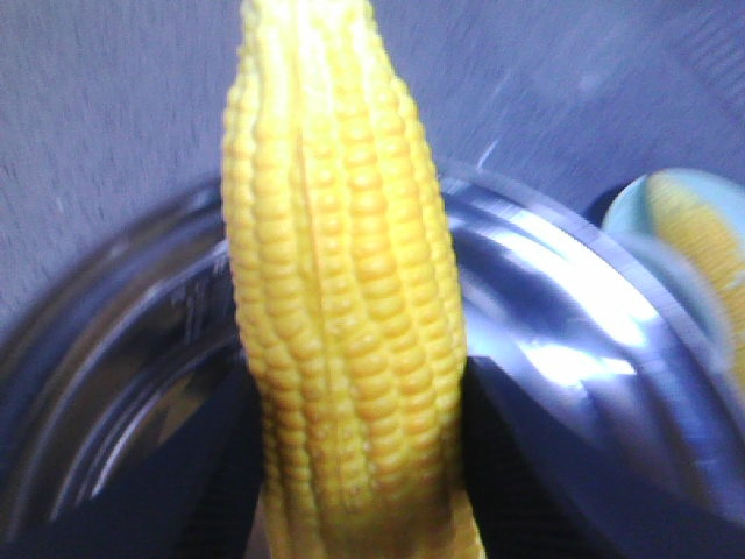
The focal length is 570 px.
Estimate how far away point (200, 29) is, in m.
0.399
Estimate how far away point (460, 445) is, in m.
0.099
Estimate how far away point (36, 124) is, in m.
0.343
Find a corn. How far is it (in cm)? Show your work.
Pixel: (342, 261)
Endpoints: (235, 295), (455, 267)
Size in pixels = sqrt((455 - 235)^2 + (295 - 267)^2) = 222 px
Physical size ≈ 4.2 cm
Distance from the camera = focal length * physical size / size in pixels = 570 * 4.2 / 222 = 10.8 cm
